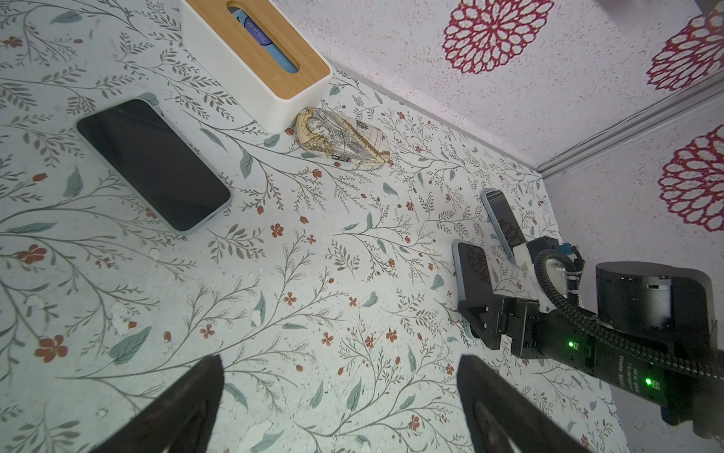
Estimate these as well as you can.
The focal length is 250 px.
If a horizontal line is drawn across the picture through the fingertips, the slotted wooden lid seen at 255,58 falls above it.
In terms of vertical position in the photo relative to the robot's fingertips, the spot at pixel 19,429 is further down.
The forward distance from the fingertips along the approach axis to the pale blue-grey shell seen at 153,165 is 20 centimeters.
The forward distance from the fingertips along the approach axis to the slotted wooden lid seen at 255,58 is 30 centimeters.
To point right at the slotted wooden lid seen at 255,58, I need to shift 11 centimeters left and 12 centimeters up.
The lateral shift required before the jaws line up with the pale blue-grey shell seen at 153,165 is 20 centimeters left.
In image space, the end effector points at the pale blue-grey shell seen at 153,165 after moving up.
